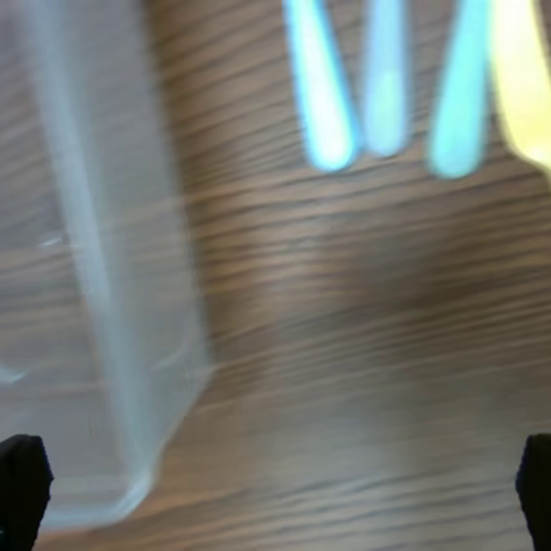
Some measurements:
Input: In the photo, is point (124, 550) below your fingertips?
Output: Yes.
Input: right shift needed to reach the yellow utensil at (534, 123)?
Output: Yes.
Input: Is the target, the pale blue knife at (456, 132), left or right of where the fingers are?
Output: Right for the pale blue knife at (456, 132).
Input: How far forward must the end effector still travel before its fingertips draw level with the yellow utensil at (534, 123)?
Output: Still 13.9 centimeters.
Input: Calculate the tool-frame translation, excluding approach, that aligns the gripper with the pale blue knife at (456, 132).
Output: The gripper should go 7.5 centimeters right and 3.9 centimeters up.
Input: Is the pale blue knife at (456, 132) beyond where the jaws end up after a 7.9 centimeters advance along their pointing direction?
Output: Yes.
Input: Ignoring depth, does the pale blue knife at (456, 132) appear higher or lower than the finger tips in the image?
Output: The pale blue knife at (456, 132) is higher in the image.
